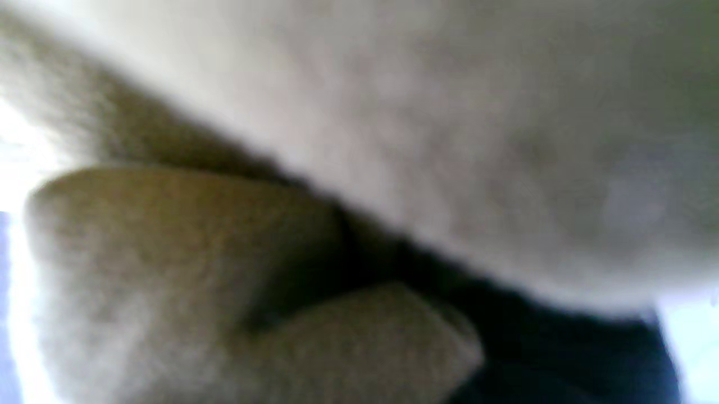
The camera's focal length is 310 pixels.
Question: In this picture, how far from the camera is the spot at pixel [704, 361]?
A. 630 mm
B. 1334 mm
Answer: A

